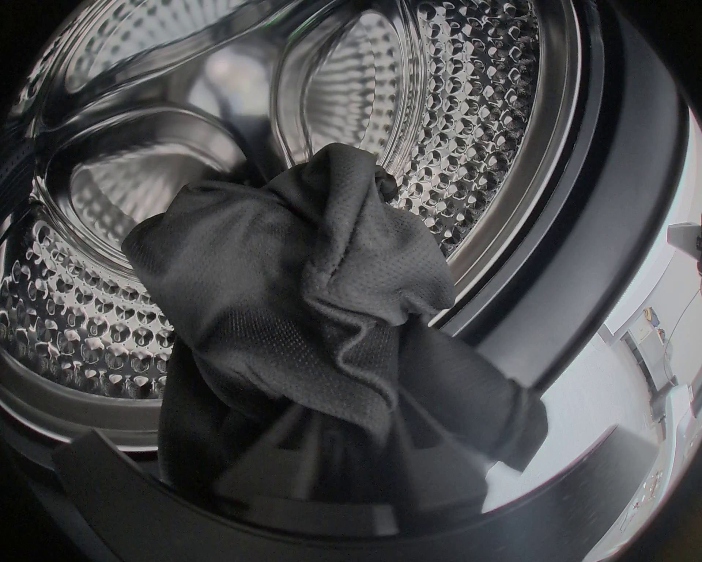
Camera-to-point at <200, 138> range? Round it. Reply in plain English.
The depth is 12 centimeters.
